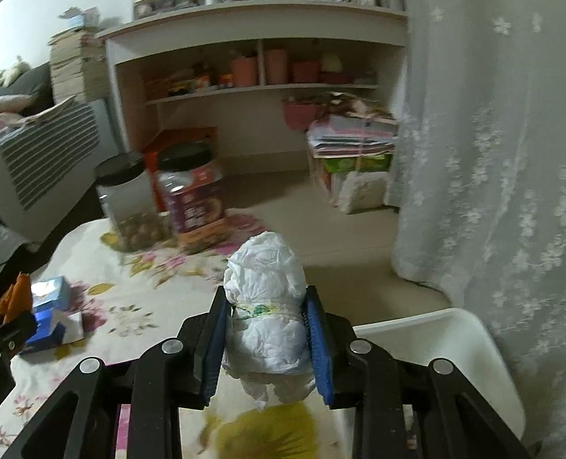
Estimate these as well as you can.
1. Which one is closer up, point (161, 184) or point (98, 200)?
Point (161, 184).
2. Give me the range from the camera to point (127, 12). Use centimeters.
77.9 cm.
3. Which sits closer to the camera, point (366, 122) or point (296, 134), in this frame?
Point (366, 122).
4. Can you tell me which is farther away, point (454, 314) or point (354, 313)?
Point (354, 313).
